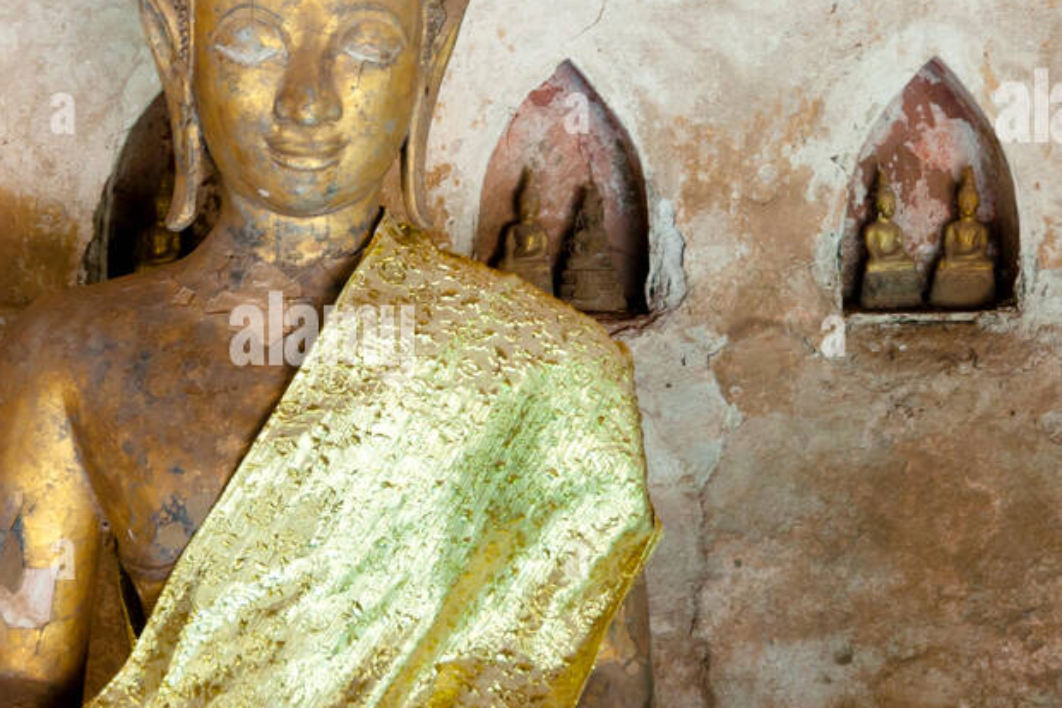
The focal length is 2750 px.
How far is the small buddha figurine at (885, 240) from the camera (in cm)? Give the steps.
Edges: (880, 170), (869, 310)
Real span ≈ 25.3 cm
Span in pixels = √((880 - 869)² + (310 - 170)²) = 140 px
Distance from the camera = focal length · real span / span in pixels = 2750 · 25.3 / 140 = 497.0 cm
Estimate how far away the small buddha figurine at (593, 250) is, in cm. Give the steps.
Edges: (585, 182), (607, 316)
Real span ≈ 24.3 cm
Span in pixels = √((607 - 585)² + (316 - 182)²) = 136 px
Distance from the camera = focal length · real span / span in pixels = 2750 · 24.3 / 136 = 491.4 cm
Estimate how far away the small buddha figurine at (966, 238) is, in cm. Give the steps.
Edges: (966, 166), (966, 309)
Real span ≈ 25.6 cm
Span in pixels = 309 - 166 = 143 px
Distance from the camera = focal length · real span / span in pixels = 2750 · 25.6 / 143 = 492.3 cm
